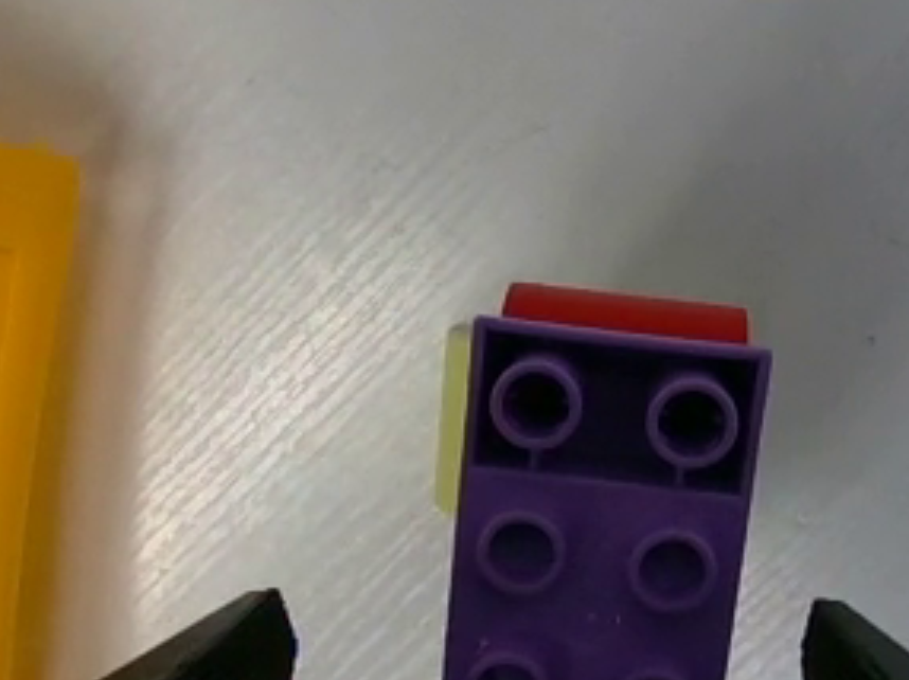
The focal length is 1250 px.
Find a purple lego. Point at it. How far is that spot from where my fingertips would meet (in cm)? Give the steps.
Where the fingertips would meet: pixel (540, 617), depth ≈ 14.9 cm
Purple lego: pixel (611, 443), depth ≈ 13.1 cm
Ahead = object depth - fingertip depth = 13.1 - 14.9 = -1.8 cm
Right of the fingertips ≈ 0.8 cm
Down from the fingertips ≈ -2.0 cm
Distance = sqrt(ahead^2 + right^2 + down^2) = sqrt((-1.8)^2 + 0.8^2 + (-2.0)^2) = 2.8 cm
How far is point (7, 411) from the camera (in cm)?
20.1
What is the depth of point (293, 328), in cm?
22.6
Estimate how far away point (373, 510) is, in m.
0.233
